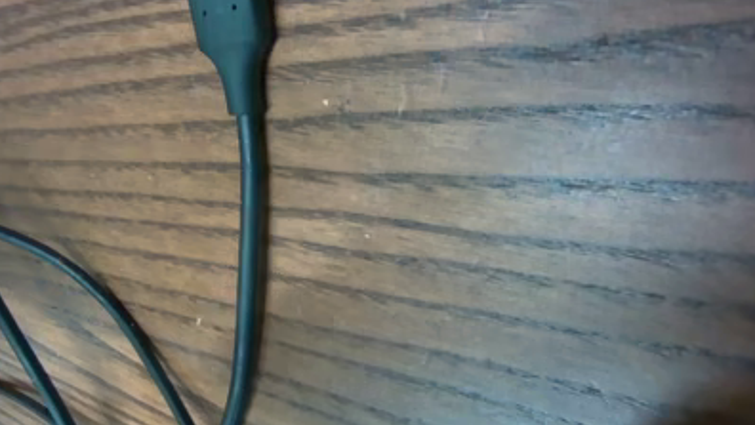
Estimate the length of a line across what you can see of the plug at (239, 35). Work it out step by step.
Actual span ~ 1.4 cm
Edges: (196, 39), (272, 32)
Span in pixels = sqrt((272 - 196)**2 + (39 - 32)**2) = 76 px
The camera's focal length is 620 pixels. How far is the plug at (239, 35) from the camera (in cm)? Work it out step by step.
Depth = focal length * actual span / span in pixels = 620 * 1.4 / 76 = 11.4 cm
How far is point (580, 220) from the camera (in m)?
0.09
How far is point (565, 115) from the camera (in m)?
0.09
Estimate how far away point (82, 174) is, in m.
0.15
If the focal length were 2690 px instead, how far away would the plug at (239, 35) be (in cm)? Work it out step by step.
Depth = focal length * actual span / span in pixels = 2690 * 1.4 / 76 = 49.6 cm
